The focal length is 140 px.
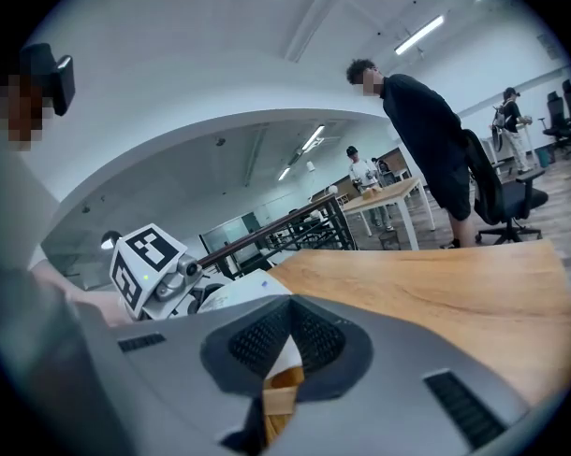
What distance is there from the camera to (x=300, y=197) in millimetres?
6871

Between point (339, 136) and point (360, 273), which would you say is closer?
point (360, 273)

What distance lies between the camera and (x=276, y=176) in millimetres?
6438

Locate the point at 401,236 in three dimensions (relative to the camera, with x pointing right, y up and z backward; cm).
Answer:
(176.2, -14.5, -179.2)

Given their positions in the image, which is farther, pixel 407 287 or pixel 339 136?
pixel 339 136

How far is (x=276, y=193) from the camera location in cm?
657.2

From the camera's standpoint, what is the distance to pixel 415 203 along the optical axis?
2.572 metres

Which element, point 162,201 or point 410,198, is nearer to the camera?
point 410,198

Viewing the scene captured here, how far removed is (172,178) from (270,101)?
388.2 cm

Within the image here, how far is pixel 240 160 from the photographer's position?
4458 millimetres

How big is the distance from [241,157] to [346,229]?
4320mm

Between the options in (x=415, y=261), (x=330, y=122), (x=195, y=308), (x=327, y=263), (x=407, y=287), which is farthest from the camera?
(x=330, y=122)

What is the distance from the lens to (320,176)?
18.332ft

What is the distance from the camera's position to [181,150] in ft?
9.110

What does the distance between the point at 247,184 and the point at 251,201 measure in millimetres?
822

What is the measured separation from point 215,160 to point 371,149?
16.115ft

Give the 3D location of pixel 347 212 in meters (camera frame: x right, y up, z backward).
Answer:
(0.761, 0.188, -1.633)

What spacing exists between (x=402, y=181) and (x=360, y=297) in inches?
76.96

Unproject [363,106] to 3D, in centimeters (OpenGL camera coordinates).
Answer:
(159.5, 251.4, -211.0)

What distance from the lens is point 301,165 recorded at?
5.906 metres

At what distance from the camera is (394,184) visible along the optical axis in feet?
5.145

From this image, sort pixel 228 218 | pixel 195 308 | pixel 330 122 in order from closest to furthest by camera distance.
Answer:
1. pixel 195 308
2. pixel 330 122
3. pixel 228 218

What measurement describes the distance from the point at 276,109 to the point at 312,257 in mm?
1602
